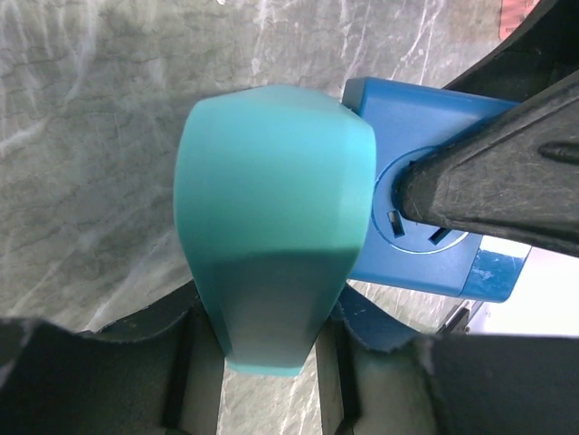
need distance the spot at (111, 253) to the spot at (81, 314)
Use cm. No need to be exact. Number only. 3
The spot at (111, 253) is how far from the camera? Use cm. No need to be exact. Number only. 15
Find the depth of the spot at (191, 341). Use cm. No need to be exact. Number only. 8
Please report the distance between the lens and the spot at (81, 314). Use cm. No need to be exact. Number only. 15
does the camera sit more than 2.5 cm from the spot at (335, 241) Yes
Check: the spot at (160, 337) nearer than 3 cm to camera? No
